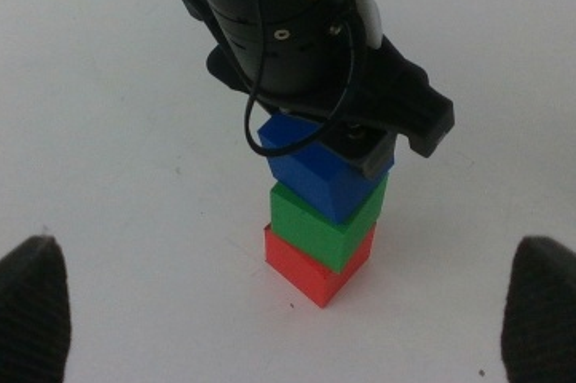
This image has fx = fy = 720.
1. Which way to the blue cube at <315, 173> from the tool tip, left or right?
Right.
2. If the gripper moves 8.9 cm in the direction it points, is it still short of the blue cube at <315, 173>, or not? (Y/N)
Y.
